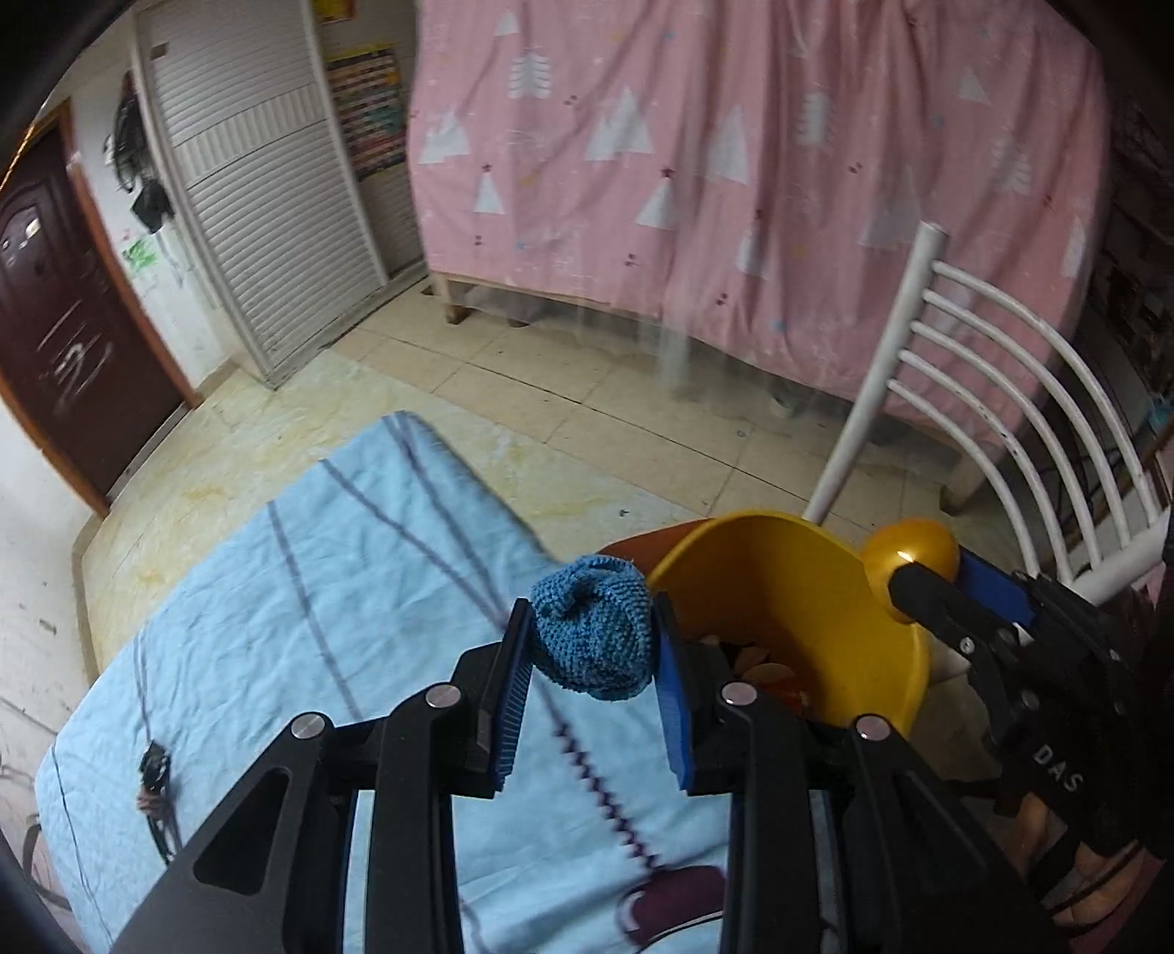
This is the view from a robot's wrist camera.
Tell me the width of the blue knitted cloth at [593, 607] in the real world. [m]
Maybe 0.028 metres.
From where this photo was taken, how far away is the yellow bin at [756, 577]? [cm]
Looks like 39.1 centimetres.
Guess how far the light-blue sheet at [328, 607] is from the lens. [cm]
Roughly 19.6 centimetres from the viewpoint.
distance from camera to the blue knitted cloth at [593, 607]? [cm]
10.5 centimetres.
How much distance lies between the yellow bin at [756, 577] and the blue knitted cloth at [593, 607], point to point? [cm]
Estimated: 32.6 centimetres.
